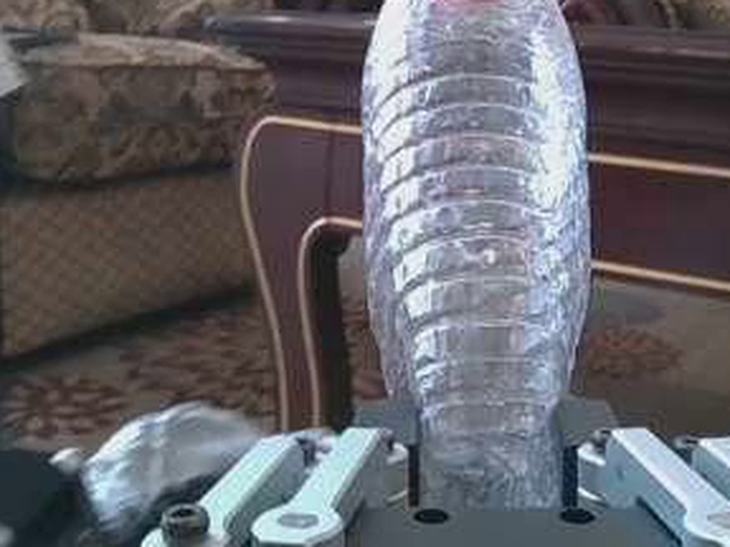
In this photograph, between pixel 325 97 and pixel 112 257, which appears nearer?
pixel 325 97

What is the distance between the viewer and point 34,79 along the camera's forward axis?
4.107 feet

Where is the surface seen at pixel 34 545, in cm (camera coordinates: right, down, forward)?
(-10.2, 8.4, 32.2)

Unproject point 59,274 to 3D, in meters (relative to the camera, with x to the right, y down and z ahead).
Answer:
(-0.417, -0.001, 1.395)

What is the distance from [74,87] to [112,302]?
0.344 metres

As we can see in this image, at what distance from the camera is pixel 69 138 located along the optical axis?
1.306 metres

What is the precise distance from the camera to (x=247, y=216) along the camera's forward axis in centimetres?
103.2

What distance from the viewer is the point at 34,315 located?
1378 mm

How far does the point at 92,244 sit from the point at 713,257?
3.058 feet

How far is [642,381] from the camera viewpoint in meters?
1.474

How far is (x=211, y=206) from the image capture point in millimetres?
1630

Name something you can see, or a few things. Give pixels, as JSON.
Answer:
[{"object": "clear plastic bottle", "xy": [475, 216]}]

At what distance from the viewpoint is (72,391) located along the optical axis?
1.370 metres

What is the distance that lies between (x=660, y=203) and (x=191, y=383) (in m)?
0.797

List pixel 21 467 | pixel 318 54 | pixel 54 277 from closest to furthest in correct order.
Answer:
pixel 21 467, pixel 318 54, pixel 54 277

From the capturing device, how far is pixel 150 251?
153.3 cm

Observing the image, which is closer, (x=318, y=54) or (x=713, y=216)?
(x=713, y=216)

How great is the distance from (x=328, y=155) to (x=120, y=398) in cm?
54.9
